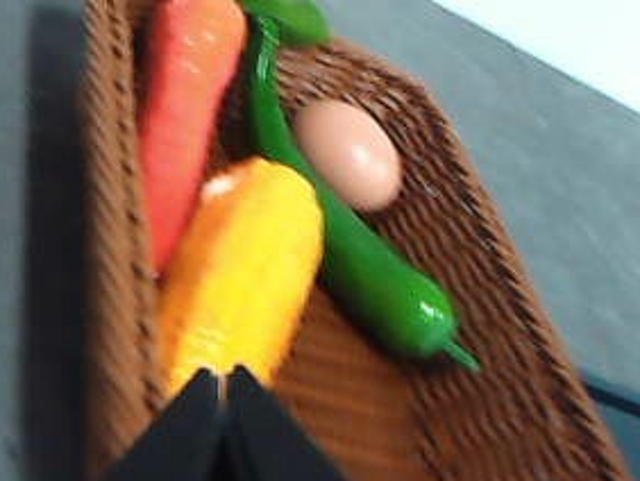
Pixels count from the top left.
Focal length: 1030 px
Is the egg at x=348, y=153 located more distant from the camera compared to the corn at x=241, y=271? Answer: yes
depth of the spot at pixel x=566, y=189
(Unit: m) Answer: It's about 0.733 m away.
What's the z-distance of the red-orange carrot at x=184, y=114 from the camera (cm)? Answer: The red-orange carrot at x=184, y=114 sits about 38.1 cm away.
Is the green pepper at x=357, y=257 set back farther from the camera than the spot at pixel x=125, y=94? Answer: yes
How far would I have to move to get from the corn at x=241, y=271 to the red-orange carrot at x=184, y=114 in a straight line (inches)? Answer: ~3.4 in
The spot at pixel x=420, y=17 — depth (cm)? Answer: Maybe 82.0 cm.
